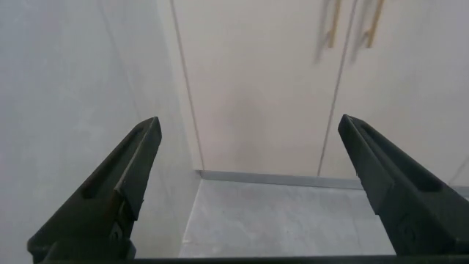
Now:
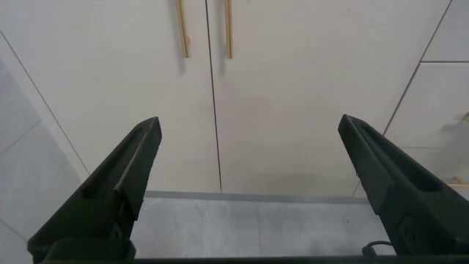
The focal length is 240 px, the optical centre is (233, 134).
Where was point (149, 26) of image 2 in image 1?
[301, 23]
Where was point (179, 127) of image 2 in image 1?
[296, 113]
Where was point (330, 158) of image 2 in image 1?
[428, 145]
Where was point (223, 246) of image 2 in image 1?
[319, 225]
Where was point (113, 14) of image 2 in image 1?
[275, 13]
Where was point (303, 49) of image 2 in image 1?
[431, 43]
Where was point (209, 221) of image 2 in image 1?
[301, 203]
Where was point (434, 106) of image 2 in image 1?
out of view
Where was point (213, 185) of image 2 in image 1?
[308, 170]
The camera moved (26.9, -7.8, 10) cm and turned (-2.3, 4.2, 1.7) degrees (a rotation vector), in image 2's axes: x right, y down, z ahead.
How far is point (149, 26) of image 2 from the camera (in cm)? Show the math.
In image 1: (301, 23)
Lens distortion: small
Corrected for the turn = (301, 23) rotated by (2.3, -4.2, -1.7) degrees = (280, 11)
Disparity in x = 280 - 149 = 131 px
Pixels from centre = 280 - 233 = 47 px
Depth = (focal length · move right - pixels from centre · move ahead) / disparity = (240 · 26.9 - 47 · 10) / 131 = (6456 - 470) / 131 = 5986 / 131 = 45.7 cm
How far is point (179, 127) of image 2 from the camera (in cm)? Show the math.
In image 1: (296, 113)
Lens distortion: small
Corrected for the turn = (296, 113) rotated by (2.3, -4.2, -1.7) degrees = (277, 102)
Disparity in x = 277 - 179 = 98 px
Pixels from centre = 277 - 233 = 44 px
Depth = (focal length · move right - pixels from centre · move ahead) / disparity = (240 · 26.9 - 44 · 10) / 98 = (6456 - 440) / 98 = 6016 / 98 = 61.4 cm
